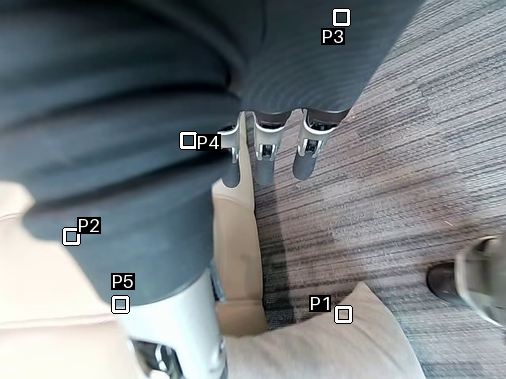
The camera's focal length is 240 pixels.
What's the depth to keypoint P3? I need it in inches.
2.1 inches

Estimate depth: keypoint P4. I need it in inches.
2.1 inches

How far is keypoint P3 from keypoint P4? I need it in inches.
1.7 inches

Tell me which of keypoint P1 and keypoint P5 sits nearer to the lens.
Keypoint P5

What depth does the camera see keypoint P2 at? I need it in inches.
2.0 inches

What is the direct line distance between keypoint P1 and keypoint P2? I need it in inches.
16.0 inches

